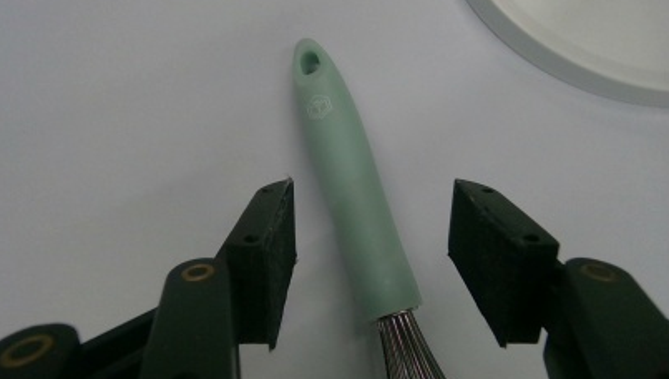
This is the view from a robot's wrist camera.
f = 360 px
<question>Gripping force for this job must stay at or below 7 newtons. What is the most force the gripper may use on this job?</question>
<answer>7 newtons</answer>
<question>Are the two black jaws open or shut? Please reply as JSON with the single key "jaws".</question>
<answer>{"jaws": "open"}</answer>
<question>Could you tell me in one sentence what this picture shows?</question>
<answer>Two black gripper jaws sit on either side of a pale green whisk handle on a white surface, with part of a round white object in the upper right corner.</answer>
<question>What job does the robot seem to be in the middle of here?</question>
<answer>It seems to be lining up to grasp a whisk by its green handle.</answer>
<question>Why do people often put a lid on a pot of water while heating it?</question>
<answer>A lid traps heat and steam, so the water comes to the boil faster.</answer>
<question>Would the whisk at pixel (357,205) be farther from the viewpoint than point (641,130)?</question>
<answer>no</answer>
